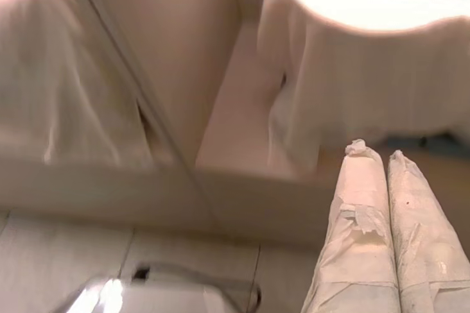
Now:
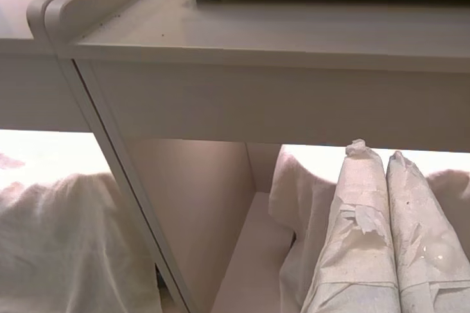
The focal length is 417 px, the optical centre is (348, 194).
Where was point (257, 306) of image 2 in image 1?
[246, 149]
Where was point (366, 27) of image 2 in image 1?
out of view
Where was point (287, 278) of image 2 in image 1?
[277, 122]
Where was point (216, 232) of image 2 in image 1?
[199, 68]
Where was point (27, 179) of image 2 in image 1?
out of view
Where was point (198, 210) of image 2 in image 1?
[177, 42]
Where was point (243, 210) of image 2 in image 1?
[228, 43]
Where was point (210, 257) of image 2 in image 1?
[194, 95]
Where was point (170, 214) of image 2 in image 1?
[146, 47]
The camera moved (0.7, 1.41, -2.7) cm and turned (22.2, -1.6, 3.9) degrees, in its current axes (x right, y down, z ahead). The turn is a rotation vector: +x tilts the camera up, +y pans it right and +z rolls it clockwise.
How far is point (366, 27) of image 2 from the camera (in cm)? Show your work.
In image 1: out of view, so can't triangulate
Depth ≈ 39.5 cm
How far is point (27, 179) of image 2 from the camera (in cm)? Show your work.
In image 1: out of view, so can't triangulate
Depth ≈ 69.8 cm
